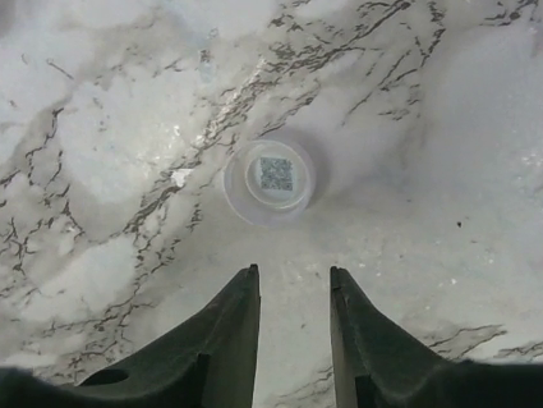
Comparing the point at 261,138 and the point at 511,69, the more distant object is the point at 261,138.
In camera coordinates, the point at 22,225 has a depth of 22 centimetres.
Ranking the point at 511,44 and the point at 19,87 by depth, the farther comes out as the point at 19,87.
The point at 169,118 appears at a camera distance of 18 centimetres.
